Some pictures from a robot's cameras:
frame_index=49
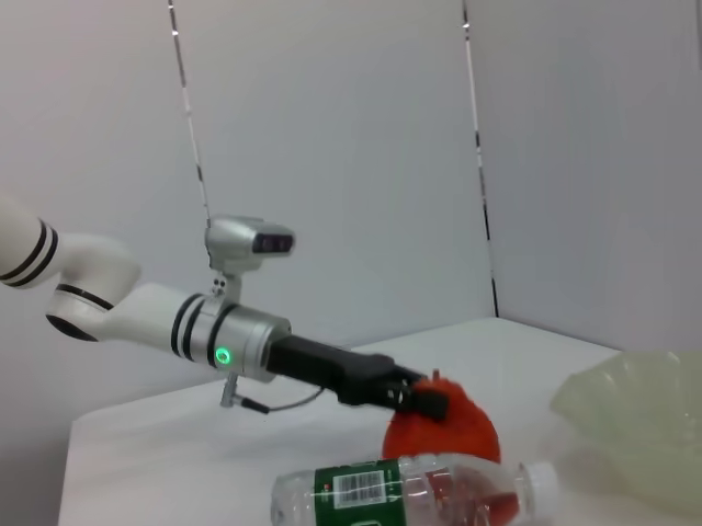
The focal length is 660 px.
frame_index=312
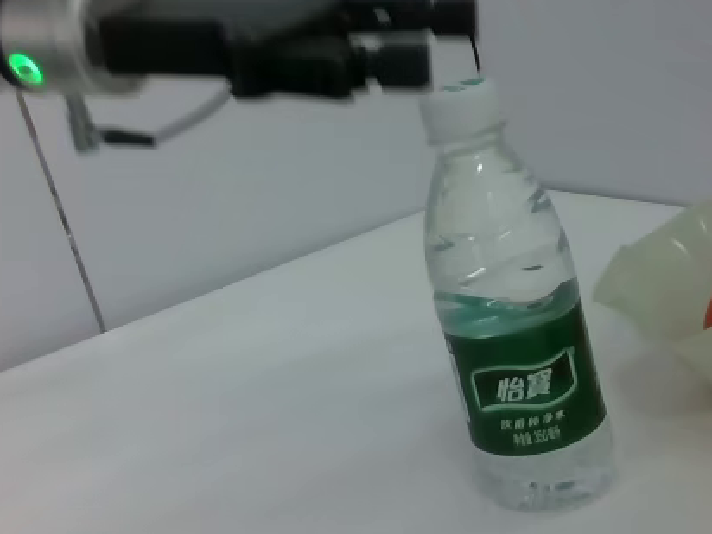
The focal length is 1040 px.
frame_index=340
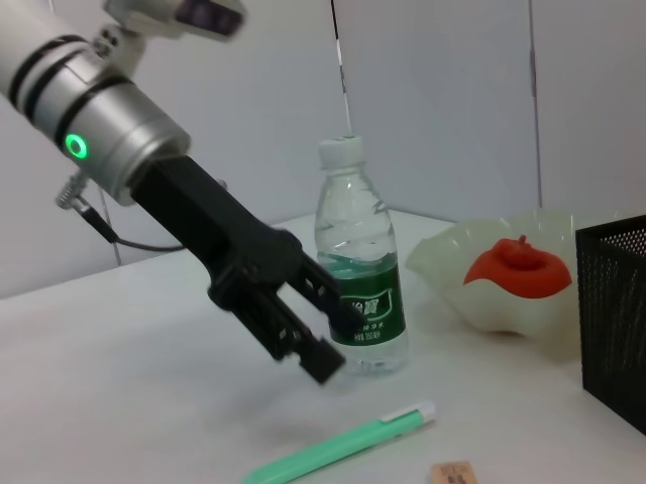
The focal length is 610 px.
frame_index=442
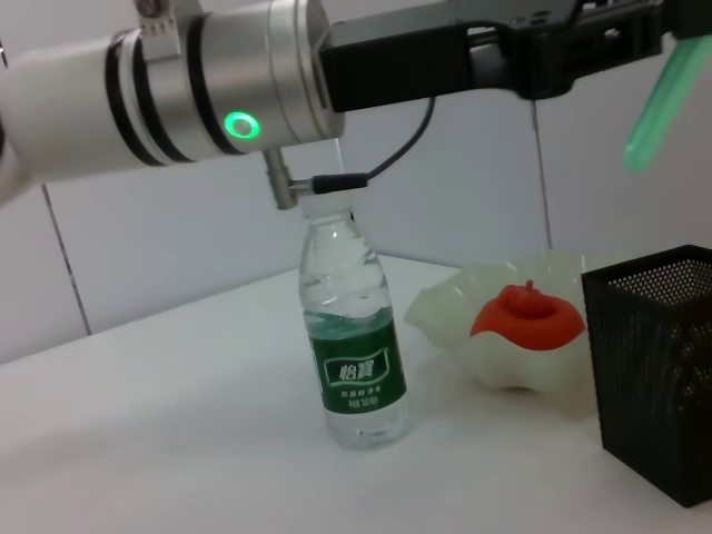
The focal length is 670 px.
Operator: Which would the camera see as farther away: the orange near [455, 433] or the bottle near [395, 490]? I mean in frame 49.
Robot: the orange
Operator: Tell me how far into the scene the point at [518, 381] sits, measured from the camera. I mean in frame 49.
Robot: approximately 71.9 centimeters
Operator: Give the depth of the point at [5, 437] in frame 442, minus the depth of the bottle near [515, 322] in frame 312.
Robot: 18.2 centimeters
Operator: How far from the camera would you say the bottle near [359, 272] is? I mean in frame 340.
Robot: approximately 42.9 centimeters
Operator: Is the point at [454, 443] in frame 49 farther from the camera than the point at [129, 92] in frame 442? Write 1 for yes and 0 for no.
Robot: 1
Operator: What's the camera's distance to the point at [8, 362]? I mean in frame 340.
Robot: approximately 59.4 centimeters
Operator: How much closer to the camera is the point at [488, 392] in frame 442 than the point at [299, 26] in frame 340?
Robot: 41.4 centimeters
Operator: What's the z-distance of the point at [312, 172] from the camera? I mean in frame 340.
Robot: approximately 98.9 centimeters
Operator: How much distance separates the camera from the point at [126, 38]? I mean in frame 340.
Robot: approximately 35.7 centimeters
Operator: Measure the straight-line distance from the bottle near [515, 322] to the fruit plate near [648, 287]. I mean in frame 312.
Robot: approximately 14.9 centimeters
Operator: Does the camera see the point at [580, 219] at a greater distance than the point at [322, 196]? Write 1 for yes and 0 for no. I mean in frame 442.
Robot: 1
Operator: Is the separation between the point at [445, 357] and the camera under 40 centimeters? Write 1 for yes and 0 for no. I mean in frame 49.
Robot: 0
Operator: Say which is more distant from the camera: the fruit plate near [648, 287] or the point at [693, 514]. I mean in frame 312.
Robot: the fruit plate near [648, 287]
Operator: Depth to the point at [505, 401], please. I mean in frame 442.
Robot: approximately 48.2 centimeters
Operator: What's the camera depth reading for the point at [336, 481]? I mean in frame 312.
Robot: approximately 51.2 centimeters
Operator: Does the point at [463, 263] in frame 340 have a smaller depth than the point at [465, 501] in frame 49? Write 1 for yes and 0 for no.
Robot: 0
